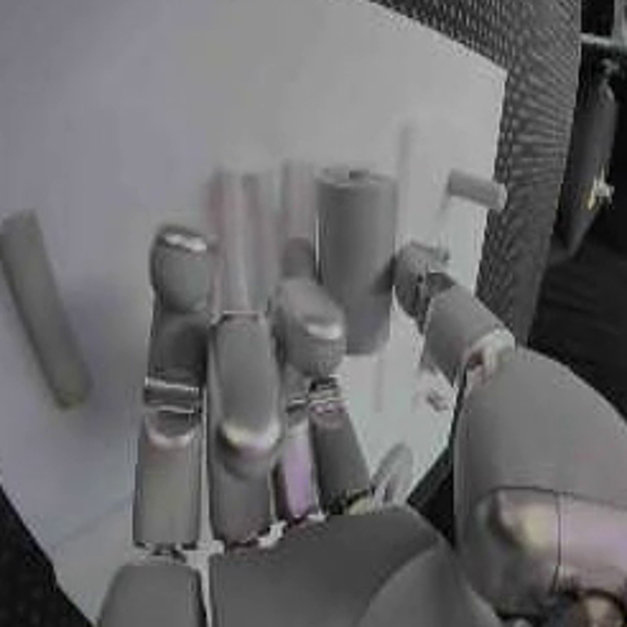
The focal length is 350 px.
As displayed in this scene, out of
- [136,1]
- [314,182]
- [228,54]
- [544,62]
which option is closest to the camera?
[136,1]

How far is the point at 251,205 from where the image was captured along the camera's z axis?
0.141m

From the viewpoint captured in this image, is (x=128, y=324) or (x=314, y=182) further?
(x=314, y=182)

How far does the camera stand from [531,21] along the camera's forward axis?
0.864 ft

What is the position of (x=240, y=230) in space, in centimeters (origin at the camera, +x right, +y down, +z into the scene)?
(-3.1, -2.8, 14.2)

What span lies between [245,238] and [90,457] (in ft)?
0.327

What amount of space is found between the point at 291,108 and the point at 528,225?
435 mm

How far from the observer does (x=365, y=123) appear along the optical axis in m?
0.166

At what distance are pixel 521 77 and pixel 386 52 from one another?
0.758 ft

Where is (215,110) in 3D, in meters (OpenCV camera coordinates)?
(-0.039, -0.060, 0.119)

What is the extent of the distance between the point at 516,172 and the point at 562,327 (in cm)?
138.0

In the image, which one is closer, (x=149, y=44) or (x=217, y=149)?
(x=149, y=44)

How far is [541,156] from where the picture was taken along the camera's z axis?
0.389m

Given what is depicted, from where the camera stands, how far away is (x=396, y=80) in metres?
0.169

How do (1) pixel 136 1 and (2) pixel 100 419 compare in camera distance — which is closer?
(1) pixel 136 1

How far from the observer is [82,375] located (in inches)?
4.16

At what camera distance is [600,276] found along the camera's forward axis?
1.633 m

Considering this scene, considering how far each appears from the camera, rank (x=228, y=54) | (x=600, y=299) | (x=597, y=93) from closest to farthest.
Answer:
(x=228, y=54), (x=597, y=93), (x=600, y=299)

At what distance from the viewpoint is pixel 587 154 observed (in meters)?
0.933

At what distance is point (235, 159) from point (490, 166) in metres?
0.251

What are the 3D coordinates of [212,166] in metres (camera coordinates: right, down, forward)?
(-0.040, -0.045, 0.126)

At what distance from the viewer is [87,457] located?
12.4 cm

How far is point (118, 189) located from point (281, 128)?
69 millimetres
